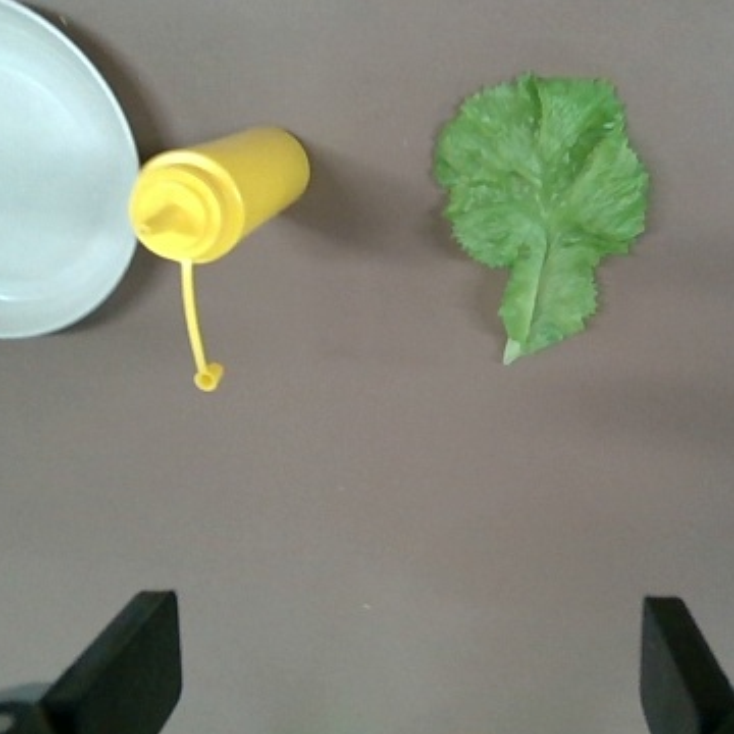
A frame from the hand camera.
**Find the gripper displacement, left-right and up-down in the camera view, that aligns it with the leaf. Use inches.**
The planar move that aligns the end effector with the leaf is 2.1 in right and 4.3 in up.

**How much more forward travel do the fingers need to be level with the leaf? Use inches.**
Ignoring sideways offset, the leaf is ahead of the fingertips along the gripper's pointing direction by 11.5 in.

